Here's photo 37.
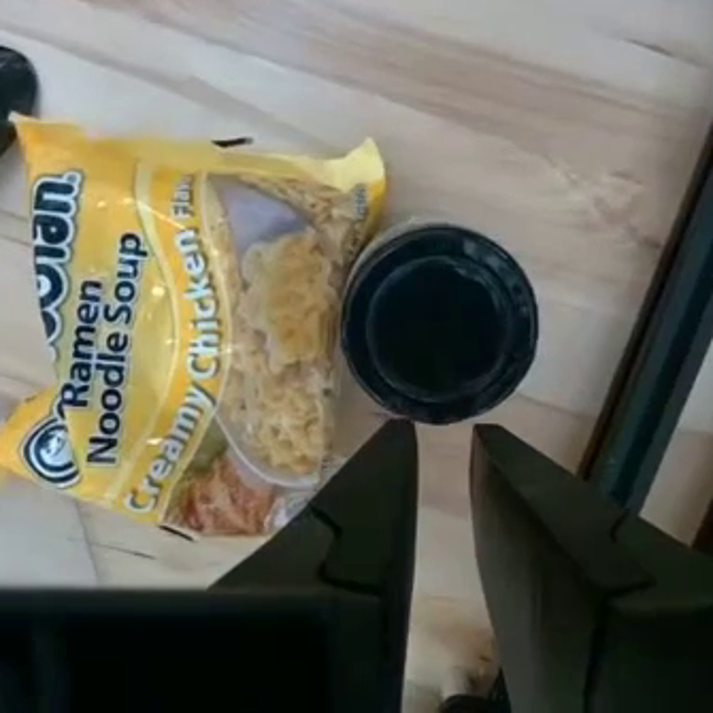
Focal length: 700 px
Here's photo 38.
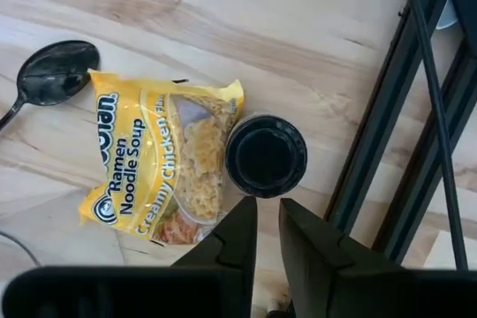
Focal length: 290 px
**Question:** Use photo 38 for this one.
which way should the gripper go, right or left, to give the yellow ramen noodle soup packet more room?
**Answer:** right

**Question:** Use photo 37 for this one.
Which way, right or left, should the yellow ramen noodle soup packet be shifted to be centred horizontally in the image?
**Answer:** right

